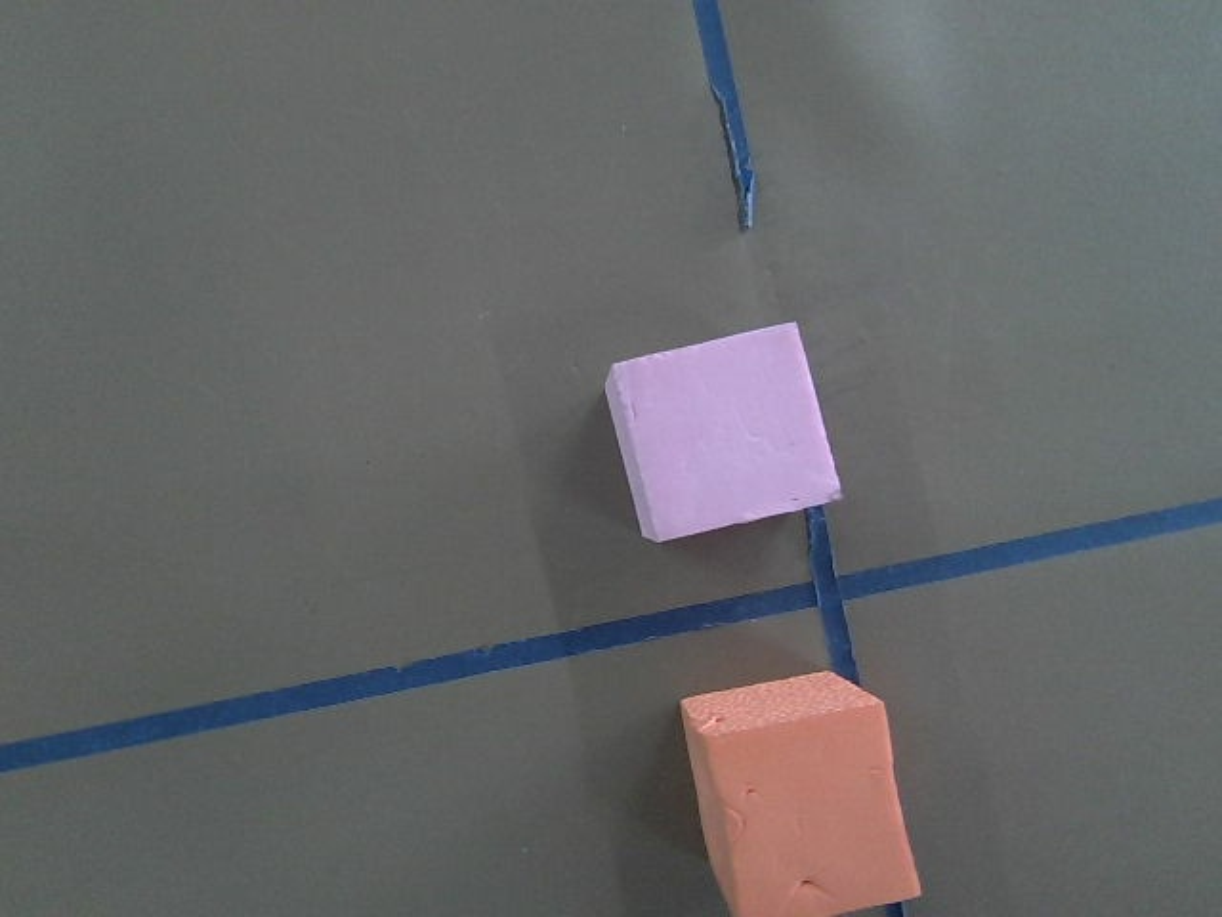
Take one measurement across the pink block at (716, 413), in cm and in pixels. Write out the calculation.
Actual size: about 5.8 cm
Edges: (700, 344), (742, 521)
Size in pixels = sqrt((742 - 700)^2 + (521 - 344)^2) = 182 px
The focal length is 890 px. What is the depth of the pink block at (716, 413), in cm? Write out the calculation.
Distance = focal length * actual size / size in pixels = 890 * 5.8 / 182 = 28.4 cm
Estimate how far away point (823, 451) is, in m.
0.29
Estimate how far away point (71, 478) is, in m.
0.33
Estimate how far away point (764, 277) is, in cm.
34.9
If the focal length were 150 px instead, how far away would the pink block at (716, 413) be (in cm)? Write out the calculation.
Distance = focal length * actual size / size in pixels = 150 * 5.8 / 182 = 4.8 cm
